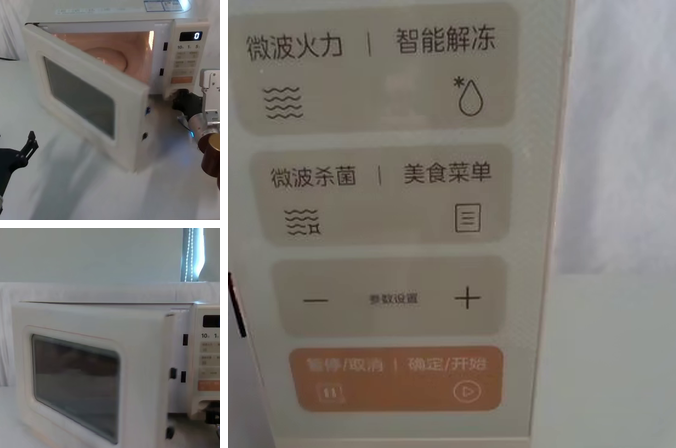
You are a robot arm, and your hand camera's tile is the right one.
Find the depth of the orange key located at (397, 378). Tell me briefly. The orange key located at (397, 378) has a depth from the camera of 5.3 inches.
